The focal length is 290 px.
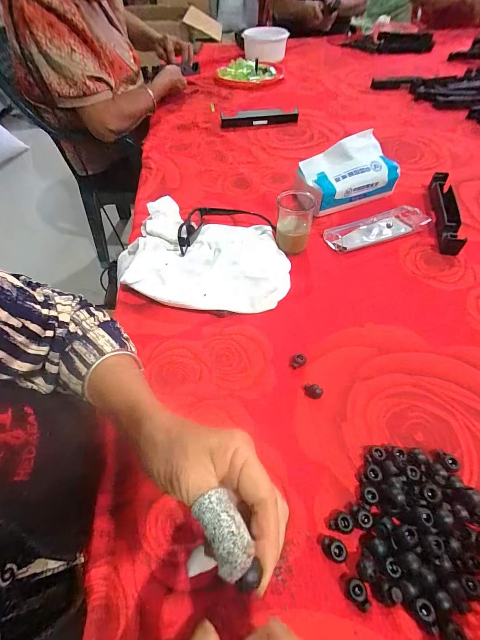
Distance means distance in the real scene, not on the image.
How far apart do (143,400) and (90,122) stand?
772mm

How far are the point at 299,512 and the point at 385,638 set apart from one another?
90 mm

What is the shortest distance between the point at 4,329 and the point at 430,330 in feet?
1.435

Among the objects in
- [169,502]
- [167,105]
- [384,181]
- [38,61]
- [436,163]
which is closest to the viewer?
[169,502]

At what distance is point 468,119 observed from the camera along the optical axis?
67.6 cm

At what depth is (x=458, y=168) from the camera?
552 millimetres

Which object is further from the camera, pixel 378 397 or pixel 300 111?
pixel 300 111

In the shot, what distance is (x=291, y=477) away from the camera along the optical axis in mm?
273

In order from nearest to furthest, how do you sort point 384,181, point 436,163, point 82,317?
point 82,317, point 384,181, point 436,163

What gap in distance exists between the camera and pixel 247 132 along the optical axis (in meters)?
0.709

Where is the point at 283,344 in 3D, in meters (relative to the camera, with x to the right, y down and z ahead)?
(0.053, 0.030, 0.356)

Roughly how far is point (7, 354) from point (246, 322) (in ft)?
0.800

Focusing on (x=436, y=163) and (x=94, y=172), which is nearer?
(x=436, y=163)

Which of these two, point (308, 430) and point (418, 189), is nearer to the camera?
point (308, 430)

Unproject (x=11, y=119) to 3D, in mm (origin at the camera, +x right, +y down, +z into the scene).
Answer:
(-1442, -1265, 1841)

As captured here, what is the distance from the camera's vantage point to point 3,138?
5.259ft

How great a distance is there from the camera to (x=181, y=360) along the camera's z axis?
0.349 metres

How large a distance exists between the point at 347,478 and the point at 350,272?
0.270 metres

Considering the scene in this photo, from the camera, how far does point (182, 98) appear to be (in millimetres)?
822

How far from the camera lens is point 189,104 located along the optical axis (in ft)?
2.631

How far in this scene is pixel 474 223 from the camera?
47.2 cm

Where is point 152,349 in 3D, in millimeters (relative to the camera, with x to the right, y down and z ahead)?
(-108, 37, 361)

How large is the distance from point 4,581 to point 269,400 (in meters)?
0.235
